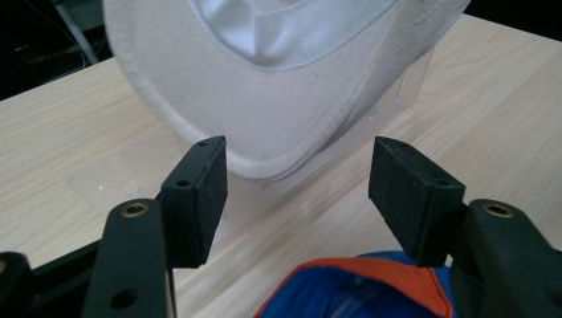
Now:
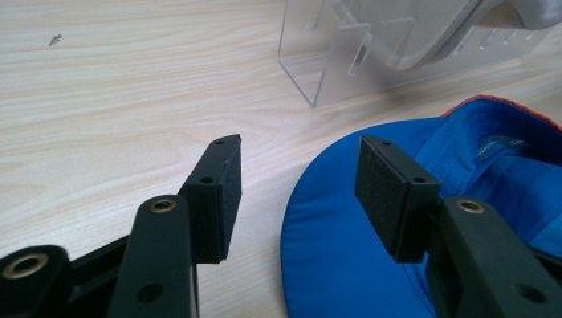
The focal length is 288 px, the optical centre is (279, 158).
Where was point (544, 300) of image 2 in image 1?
on the gripper
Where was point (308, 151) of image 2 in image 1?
out of view
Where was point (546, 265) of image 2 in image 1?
on the gripper
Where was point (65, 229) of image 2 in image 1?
out of view
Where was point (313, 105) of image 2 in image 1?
hidden
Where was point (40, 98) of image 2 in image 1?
out of view
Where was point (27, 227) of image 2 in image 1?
out of view
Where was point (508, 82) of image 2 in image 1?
hidden
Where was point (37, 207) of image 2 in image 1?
out of view
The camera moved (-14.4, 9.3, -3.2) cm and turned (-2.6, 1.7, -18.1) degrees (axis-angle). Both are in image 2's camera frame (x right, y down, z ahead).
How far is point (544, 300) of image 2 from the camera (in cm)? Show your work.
Match in image 1: it moves with the camera, so can't triangulate
Estimated depth ≈ 4.6 cm
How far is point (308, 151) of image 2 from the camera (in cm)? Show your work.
Match in image 1: out of view, so can't triangulate
Estimated depth ≈ 20.3 cm
